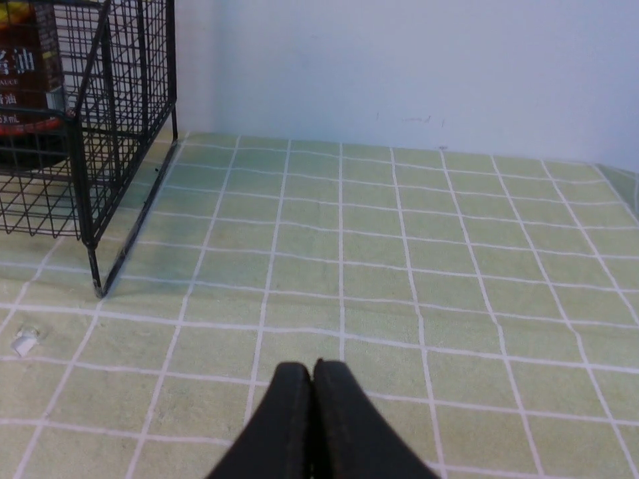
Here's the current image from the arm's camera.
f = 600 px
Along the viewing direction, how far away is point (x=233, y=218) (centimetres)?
46.8 centimeters
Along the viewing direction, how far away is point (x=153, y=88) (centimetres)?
50.0 centimeters
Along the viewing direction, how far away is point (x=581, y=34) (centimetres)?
53.8 centimeters
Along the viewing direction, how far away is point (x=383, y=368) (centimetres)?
35.0 centimeters
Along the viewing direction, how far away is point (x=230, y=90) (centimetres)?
57.1 centimeters
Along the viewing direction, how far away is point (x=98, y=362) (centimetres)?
33.3 centimeters
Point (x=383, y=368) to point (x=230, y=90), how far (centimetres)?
33.2 centimeters
